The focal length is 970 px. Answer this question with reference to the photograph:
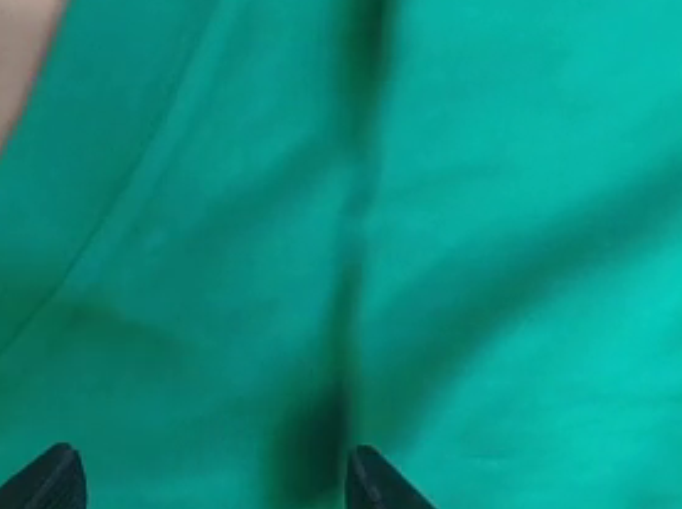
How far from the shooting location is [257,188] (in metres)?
0.164

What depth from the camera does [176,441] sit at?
17.5 cm

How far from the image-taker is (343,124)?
164 millimetres

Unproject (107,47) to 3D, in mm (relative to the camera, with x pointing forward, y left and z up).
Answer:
(151, 37, 32)

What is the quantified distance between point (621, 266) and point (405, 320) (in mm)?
43

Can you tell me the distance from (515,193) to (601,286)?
29 millimetres

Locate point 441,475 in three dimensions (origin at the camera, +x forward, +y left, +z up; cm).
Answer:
(19.6, -2.0, -4.5)

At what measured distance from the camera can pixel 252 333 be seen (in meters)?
0.173

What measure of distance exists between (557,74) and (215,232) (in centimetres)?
6.3

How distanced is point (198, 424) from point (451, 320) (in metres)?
0.052

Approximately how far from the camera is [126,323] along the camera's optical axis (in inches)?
6.52

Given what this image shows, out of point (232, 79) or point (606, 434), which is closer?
point (232, 79)

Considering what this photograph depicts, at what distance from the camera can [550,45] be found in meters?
0.167

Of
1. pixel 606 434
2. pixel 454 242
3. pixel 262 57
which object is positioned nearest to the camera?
pixel 262 57

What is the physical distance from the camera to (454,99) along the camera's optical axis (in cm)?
16.7

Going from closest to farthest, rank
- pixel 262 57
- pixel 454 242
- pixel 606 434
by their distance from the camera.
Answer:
pixel 262 57 < pixel 454 242 < pixel 606 434

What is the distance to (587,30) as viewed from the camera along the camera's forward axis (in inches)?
6.62

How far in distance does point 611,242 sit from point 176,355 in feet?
0.275

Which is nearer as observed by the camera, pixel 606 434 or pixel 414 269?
pixel 414 269

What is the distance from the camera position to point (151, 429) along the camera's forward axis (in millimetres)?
172

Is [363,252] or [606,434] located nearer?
[363,252]

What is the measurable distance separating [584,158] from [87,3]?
8.9 centimetres

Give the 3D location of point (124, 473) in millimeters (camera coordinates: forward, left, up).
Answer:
(173, 40, -41)
